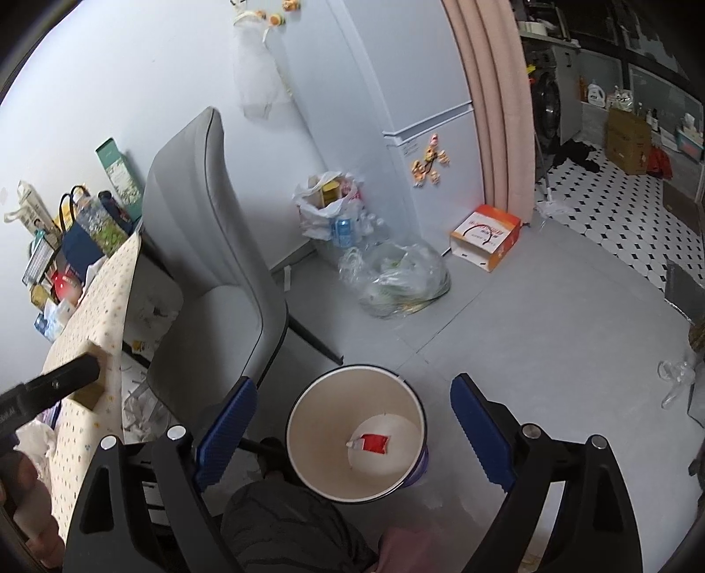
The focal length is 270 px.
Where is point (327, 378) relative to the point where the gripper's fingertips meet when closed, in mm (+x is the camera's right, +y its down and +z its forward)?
(-47, 100, 344)

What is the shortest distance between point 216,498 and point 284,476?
1.326 feet

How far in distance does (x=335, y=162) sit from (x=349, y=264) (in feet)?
1.564

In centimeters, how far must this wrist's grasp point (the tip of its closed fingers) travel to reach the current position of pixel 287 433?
37.1

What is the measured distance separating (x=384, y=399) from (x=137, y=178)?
45.14 inches

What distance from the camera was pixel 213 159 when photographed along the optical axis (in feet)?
1.269

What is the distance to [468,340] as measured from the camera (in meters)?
0.849

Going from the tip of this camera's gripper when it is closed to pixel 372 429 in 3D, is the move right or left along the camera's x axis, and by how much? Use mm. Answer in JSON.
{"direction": "right", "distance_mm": 48}

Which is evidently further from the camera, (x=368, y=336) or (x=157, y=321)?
(x=157, y=321)

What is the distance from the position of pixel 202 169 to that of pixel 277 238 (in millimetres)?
874

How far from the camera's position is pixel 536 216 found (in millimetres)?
1063

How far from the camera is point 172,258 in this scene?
68.5cm

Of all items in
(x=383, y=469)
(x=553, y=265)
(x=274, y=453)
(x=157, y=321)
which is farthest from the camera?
(x=157, y=321)

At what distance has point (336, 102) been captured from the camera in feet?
2.338

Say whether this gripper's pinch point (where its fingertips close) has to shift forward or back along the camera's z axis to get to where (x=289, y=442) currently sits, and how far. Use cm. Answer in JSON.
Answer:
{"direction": "forward", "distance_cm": 28.6}

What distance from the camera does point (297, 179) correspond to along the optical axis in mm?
1138

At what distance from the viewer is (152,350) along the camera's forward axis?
108.0 cm

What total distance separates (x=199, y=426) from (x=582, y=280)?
121.3cm

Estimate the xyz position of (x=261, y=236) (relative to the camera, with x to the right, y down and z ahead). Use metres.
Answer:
(-0.427, -0.310, 1.190)

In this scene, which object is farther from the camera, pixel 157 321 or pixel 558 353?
pixel 157 321

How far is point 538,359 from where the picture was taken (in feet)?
2.331

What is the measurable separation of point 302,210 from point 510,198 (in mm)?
870

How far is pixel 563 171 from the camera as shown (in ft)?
3.931

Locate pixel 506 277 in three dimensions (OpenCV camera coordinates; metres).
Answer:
(0.601, -0.098, 0.937)

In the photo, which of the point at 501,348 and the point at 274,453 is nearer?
the point at 274,453

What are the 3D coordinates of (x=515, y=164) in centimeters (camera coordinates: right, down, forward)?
(63.1, -53.6, 81.0)

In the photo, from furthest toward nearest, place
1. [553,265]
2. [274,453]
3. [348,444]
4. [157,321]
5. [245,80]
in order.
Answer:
[157,321] → [553,265] → [245,80] → [274,453] → [348,444]
